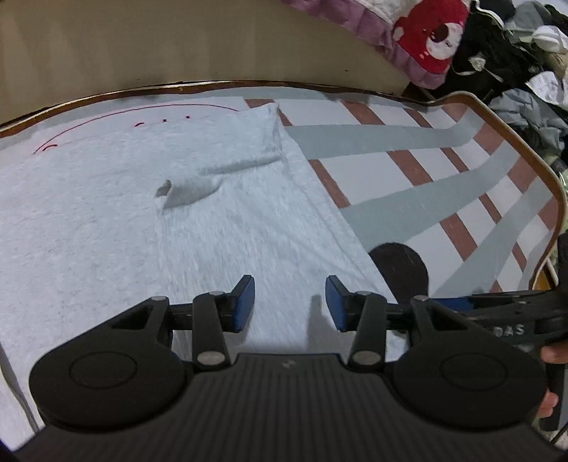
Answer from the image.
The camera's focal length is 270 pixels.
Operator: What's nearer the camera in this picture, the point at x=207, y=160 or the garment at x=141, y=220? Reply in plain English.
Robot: The garment at x=141, y=220 is in front.
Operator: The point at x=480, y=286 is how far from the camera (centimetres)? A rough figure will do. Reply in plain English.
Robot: I'd estimate 29 cm.
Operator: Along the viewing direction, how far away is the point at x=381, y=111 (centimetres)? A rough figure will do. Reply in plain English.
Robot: Roughly 47 cm from the viewpoint.
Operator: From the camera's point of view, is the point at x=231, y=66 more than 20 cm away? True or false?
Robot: True
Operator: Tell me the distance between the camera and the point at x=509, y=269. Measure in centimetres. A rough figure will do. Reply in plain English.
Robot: I'd estimate 35 cm.
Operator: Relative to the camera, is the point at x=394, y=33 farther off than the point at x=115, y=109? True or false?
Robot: True
